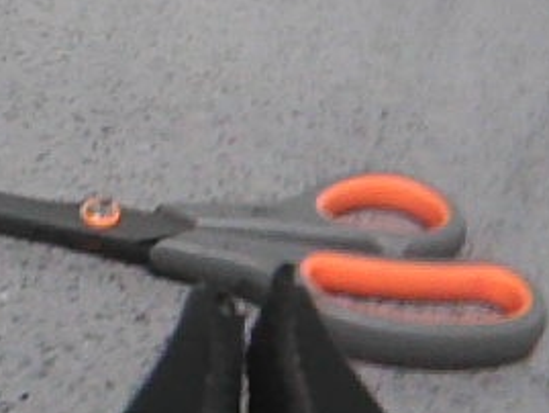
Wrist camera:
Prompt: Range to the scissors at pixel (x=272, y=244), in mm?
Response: 269 millimeters

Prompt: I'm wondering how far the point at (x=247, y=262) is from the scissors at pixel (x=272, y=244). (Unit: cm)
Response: 1.1 centimeters

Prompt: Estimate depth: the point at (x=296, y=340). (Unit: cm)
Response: 10.0 centimeters

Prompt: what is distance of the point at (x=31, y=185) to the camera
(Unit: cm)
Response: 28.7 centimeters

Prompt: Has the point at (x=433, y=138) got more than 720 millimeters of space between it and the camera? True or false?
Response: False

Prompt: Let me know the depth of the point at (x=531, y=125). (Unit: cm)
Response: 39.6 centimeters

